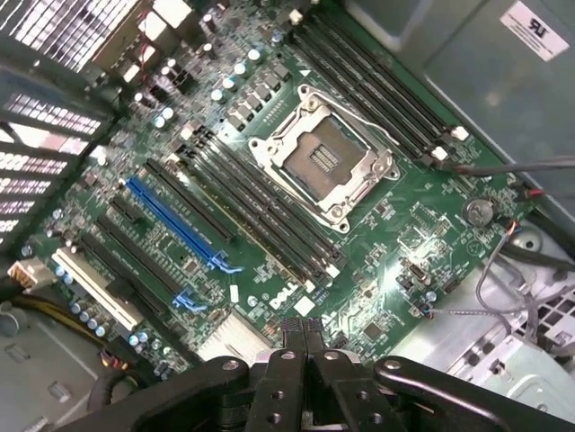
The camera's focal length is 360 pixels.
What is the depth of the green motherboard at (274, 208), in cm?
28.7
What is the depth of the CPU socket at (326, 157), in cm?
27.5
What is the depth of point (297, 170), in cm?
27.5
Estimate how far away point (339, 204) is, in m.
0.27
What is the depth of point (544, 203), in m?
0.28
